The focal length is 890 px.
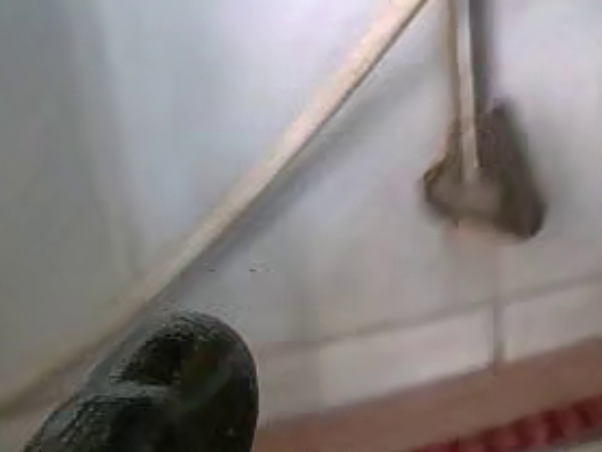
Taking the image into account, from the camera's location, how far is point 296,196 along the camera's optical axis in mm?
428

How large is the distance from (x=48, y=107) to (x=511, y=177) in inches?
7.66

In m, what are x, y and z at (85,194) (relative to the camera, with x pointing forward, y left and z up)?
(0.398, 0.089, 0.013)

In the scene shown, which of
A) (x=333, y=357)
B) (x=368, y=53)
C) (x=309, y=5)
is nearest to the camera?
(x=368, y=53)

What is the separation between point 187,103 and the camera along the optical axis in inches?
15.87

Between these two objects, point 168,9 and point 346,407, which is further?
point 346,407

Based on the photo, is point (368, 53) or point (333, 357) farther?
point (333, 357)

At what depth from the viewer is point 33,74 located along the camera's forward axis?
1.252 feet

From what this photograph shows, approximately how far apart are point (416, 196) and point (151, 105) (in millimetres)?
135

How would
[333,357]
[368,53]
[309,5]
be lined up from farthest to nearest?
1. [333,357]
2. [309,5]
3. [368,53]

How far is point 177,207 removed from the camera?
41.1cm

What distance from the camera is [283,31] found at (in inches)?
16.09

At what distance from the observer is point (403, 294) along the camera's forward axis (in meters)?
0.460

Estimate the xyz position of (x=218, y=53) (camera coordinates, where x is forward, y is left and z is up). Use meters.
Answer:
(0.402, 0.034, 0.074)

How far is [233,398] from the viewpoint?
9.5 cm

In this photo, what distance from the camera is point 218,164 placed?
0.413 meters

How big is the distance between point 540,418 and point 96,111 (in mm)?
251

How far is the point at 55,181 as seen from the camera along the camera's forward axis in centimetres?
39.3

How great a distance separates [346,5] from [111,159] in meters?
0.125

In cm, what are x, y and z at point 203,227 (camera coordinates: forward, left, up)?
(40.6, 4.2, -0.1)

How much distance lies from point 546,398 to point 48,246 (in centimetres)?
25.0

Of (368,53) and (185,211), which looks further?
(185,211)

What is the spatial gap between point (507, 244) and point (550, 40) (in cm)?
11.0
